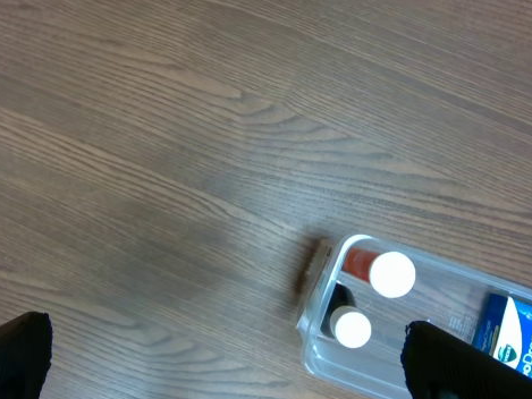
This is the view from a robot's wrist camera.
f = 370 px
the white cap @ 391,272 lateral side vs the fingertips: right
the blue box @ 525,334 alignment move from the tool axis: 308 mm to the right; 213 mm down
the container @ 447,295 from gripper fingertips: 417 mm
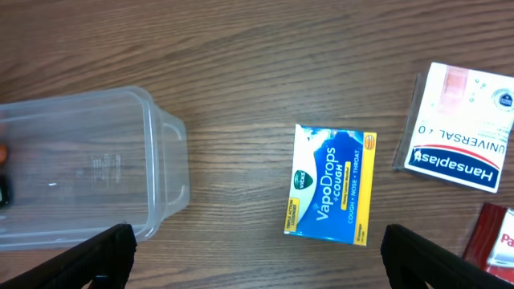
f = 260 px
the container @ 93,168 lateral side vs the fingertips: left
